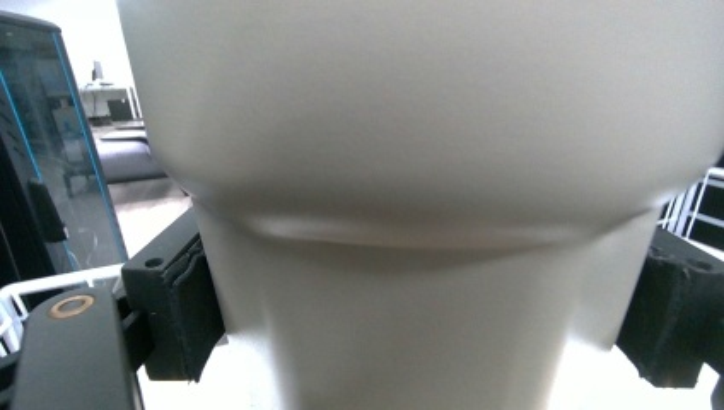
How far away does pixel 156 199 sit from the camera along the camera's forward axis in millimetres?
3082

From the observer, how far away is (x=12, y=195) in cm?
96.5

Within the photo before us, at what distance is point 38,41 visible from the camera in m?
1.240

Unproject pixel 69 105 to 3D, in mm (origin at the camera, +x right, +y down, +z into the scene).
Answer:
(-1079, -369, 1353)

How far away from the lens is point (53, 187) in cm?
116.9

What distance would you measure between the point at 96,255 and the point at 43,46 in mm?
742

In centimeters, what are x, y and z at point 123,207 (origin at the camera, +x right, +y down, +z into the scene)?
(-188.9, 1.8, 291.7)

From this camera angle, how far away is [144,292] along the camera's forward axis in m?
0.070

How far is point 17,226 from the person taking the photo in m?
0.982

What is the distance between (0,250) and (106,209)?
607 mm

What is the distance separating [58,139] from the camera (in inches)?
49.32

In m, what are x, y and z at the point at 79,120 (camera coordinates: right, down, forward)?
(-1.083, -0.325, 1.408)

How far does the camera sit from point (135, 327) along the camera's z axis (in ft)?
0.226

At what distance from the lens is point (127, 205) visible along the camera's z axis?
294.2 cm
